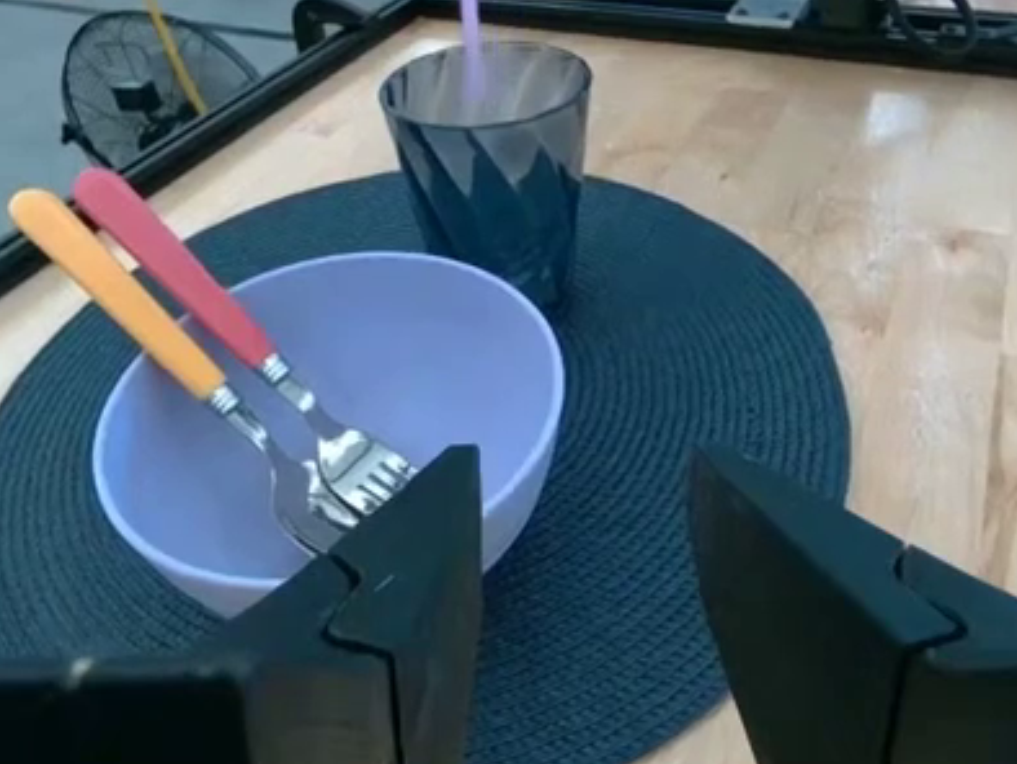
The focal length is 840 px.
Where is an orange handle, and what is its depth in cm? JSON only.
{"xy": [42, 215], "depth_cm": 27.4}
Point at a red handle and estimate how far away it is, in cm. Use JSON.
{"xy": [117, 210], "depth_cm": 29.3}
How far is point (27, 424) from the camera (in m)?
0.36
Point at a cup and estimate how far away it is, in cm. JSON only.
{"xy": [507, 161], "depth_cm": 33.3}
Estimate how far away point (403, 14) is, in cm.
71.4
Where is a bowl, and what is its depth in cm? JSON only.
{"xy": [422, 347], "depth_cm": 31.5}
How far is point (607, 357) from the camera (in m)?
0.37
